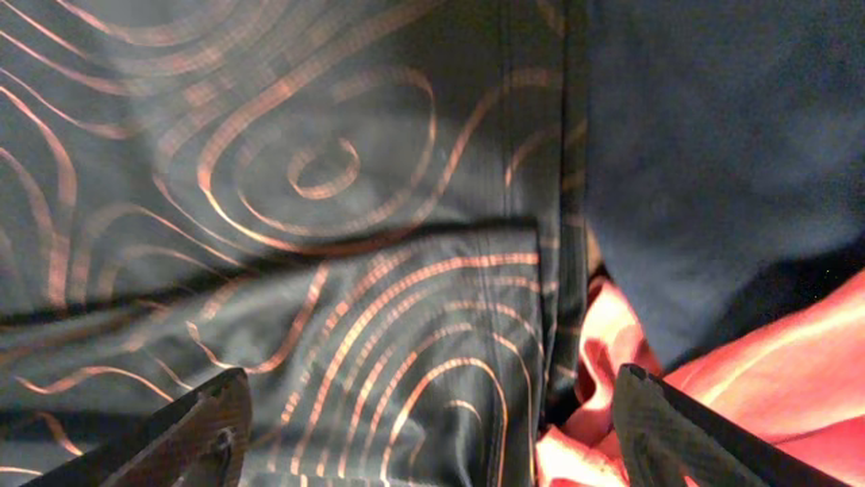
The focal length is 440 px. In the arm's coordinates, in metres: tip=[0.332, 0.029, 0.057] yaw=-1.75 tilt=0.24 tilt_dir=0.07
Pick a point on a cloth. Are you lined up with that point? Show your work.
Cloth: at (779, 380)
Spot straight below the gripper: (440, 299)
Offset right in the picture: about 0.099 m
Offset up in the picture: about -0.009 m
Picture right, in the arm's axes = (cos(yaw), sin(yaw)) = (cos(-1.75), sin(-1.75)) = (-0.178, -0.984)
Picture up, in the arm's axes = (-sin(yaw), cos(yaw)) = (0.984, -0.178)
Move = offset right * picture right + offset up * picture up = 0.099 * (-0.178, -0.984) + (-0.009) * (0.984, -0.178) = (-0.026, -0.096) m
Goal = tip + move = (0.332, 0.029) + (-0.026, -0.096) = (0.306, -0.067) m
Length of the move = sqrt((-0.026)^2 + (-0.096)^2) = 0.099 m
Lined up (within 0.02 m)? 0.099 >= 0.02, so no
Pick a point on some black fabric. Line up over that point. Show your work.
Black fabric: at (725, 176)
Spot straight below the gripper: (440, 299)
Offset right in the picture: about 0.089 m
Offset up in the picture: about 0.047 m
Picture right, in the arm's axes = (cos(yaw), sin(yaw)) = (cos(-1.75), sin(-1.75)) = (-0.178, -0.984)
Picture up, in the arm's axes = (-sin(yaw), cos(yaw)) = (0.984, -0.178)
Move = offset right * picture right + offset up * picture up = 0.089 * (-0.178, -0.984) + 0.047 * (0.984, -0.178) = (0.030, -0.096) m
Goal = tip + move = (0.332, 0.029) + (0.030, -0.096) = (0.362, -0.067) m
Length of the move = sqrt(0.030^2 + (-0.096)^2) = 0.101 m
Lined up to begin with (within 0.02 m)? 0.101 >= 0.02, so no
